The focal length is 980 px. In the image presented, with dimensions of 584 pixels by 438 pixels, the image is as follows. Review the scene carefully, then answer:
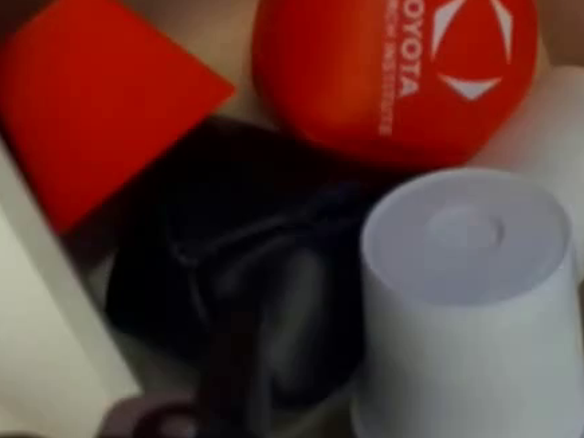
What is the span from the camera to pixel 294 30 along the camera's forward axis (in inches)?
7.60

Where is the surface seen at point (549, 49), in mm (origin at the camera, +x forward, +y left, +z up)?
(232, -62, 41)

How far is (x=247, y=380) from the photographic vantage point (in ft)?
0.424

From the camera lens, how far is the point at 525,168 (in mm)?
196

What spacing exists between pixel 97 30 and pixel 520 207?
8.2 centimetres

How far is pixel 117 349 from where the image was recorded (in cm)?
17.8

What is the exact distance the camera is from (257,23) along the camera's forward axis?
208mm

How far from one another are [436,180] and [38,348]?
0.096 metres

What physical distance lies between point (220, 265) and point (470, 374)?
5.1 centimetres

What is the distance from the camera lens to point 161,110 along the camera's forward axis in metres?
0.175

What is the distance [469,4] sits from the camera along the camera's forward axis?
0.189m

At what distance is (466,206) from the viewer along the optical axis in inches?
7.23

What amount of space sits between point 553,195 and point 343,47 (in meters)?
0.049

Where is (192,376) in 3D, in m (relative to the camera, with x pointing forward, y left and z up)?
(0.198, 0.020, -0.032)

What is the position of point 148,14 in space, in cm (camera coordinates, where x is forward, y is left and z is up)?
(21.4, 3.1, 4.4)

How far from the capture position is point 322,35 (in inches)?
7.46

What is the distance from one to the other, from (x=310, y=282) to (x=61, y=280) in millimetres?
47
